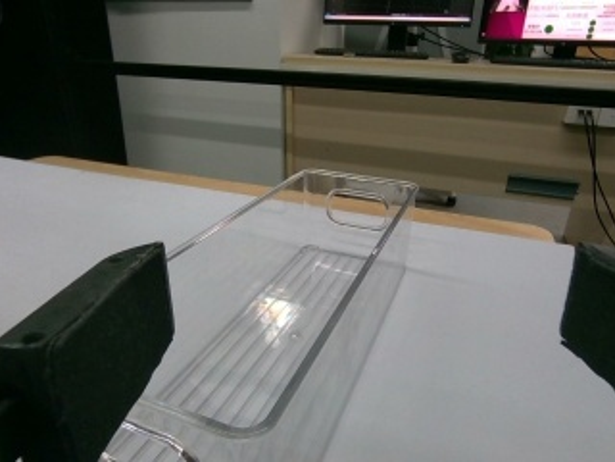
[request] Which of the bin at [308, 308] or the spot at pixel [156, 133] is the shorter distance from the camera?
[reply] The bin at [308, 308].
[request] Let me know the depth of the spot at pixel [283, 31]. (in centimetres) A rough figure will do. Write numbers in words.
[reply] One hundred forty-six centimetres.
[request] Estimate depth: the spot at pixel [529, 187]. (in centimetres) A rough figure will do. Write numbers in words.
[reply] One hundred thirty-five centimetres.
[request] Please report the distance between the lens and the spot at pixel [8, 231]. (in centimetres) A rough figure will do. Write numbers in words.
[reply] Forty-one centimetres.
